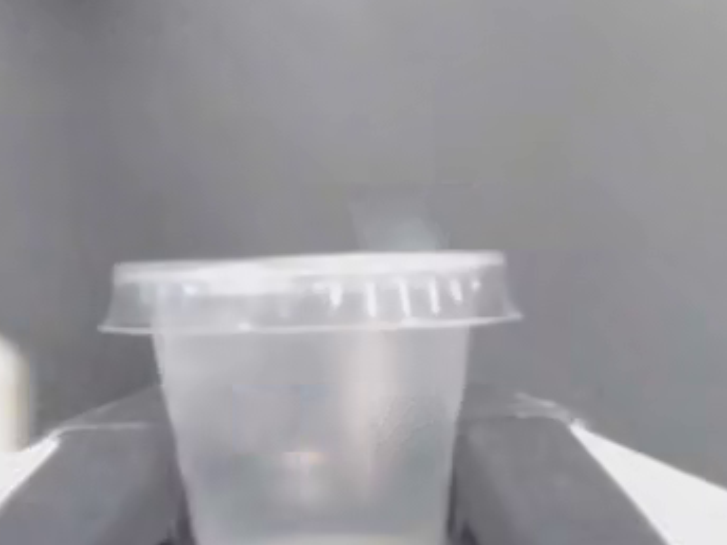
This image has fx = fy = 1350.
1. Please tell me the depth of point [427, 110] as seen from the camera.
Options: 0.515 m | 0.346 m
0.346 m
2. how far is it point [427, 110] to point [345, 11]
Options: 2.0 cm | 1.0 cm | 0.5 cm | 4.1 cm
4.1 cm
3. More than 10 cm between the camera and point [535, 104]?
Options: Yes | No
Yes
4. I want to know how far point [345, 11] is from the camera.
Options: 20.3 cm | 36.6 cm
36.6 cm
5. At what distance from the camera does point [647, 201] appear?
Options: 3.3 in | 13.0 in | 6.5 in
13.0 in
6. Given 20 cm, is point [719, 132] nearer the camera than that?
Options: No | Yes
No
